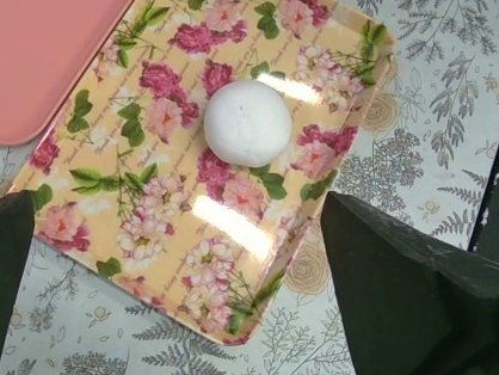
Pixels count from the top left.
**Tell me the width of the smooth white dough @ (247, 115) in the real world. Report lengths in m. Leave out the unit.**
0.067

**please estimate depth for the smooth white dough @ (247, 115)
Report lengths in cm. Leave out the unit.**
38.4

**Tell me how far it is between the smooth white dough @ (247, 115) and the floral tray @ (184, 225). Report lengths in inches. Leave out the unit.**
3.9

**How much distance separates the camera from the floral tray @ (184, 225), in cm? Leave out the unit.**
39.9

